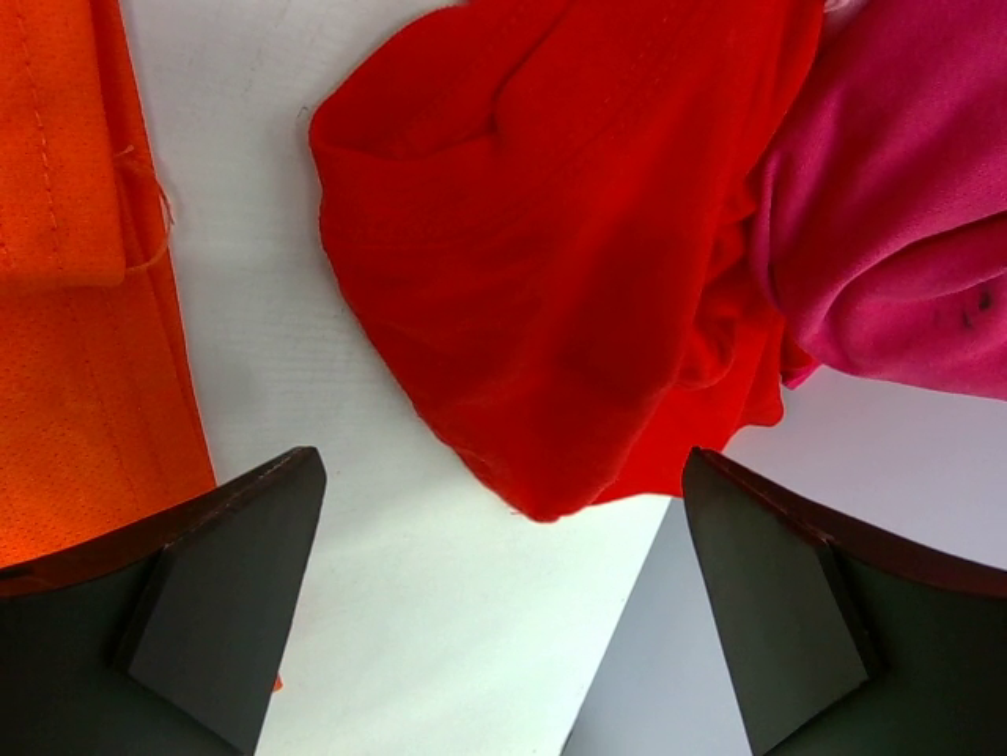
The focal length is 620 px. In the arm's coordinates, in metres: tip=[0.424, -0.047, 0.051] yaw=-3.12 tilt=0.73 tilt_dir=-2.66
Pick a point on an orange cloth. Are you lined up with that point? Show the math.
Orange cloth: pixel (103, 448)
Where the gripper would land if it went straight down: (418, 396)
Offset right in the picture ≈ -0.074 m
Offset up in the picture ≈ 0.014 m, after correcting for the viewing angle (in raw pixels, the point is below the landing spot)
Picture right, in the arm's axes = (cos(yaw), sin(yaw)) = (cos(-3.12), sin(-3.12)) = (-1.000, -0.022)
Picture up, in the arm's axes = (-sin(yaw), cos(yaw)) = (0.022, -1.000)
Move = offset right × picture right + offset up × picture up = -0.074 × (-1.000, -0.022) + 0.014 × (0.022, -1.000) = (0.074, -0.012) m
New position = tip + move = (0.424, -0.047) + (0.074, -0.012) = (0.498, -0.059) m
Distance to move = √(0.074² + (-0.012)²) = 0.075 m
Lined up (within 0.02 m)? 0.075 ≥ 0.02, so no
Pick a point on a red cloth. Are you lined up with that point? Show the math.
Red cloth: pixel (532, 161)
Where the gripper would land if it went straight down: (418, 396)
Offset right in the picture ≈ 0.017 m
Offset up in the picture ≈ 0.066 m
Picture right, in the arm's axes = (cos(yaw), sin(yaw)) = (cos(-3.12), sin(-3.12)) = (-1.000, -0.022)
Picture up, in the arm's axes = (-sin(yaw), cos(yaw)) = (0.022, -1.000)
Move = offset right × picture right + offset up × picture up = 0.017 × (-1.000, -0.022) + 0.066 × (0.022, -1.000) = (-0.016, -0.066) m
New position = tip + move = (0.424, -0.047) + (-0.016, -0.066) = (0.408, -0.113) m
Distance to move = √((-0.016)² + (-0.066)²) = 0.068 m
Lined up (within 0.02 m)? 0.068 ≥ 0.02, so no
